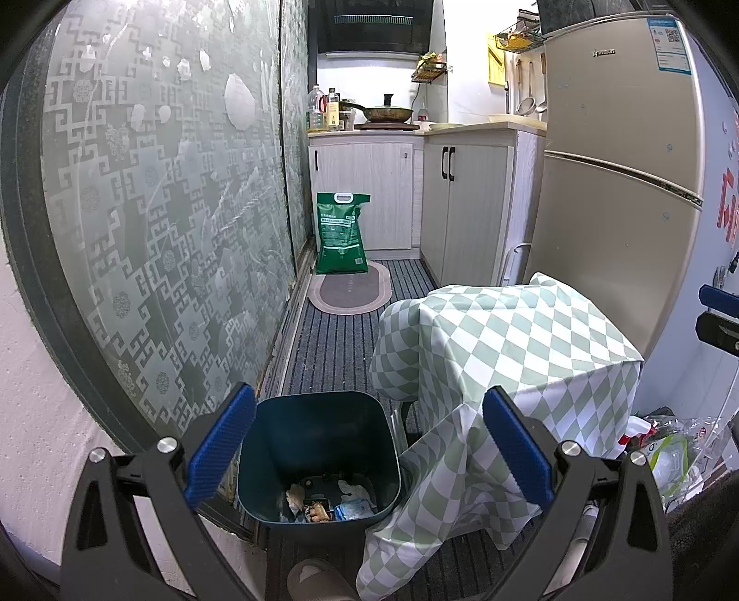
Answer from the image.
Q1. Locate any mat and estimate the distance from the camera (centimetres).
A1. (350, 294), 129.7 cm

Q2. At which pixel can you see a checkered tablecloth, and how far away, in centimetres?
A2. (508, 342), 29.7 cm

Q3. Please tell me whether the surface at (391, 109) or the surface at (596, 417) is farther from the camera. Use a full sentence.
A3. Between the surface at (391, 109) and the surface at (596, 417), the one lying at greater depth is the surface at (391, 109).

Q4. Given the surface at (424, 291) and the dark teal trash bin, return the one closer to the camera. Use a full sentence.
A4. Comparing the surface at (424, 291) and the dark teal trash bin, the smaller distance from the camera belongs to the dark teal trash bin.

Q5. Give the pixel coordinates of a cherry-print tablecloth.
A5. I can't answer that: there isn't a cherry-print tablecloth in the photo.

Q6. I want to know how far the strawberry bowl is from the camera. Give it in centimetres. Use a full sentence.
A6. No strawberry bowl in view, so I can't say.

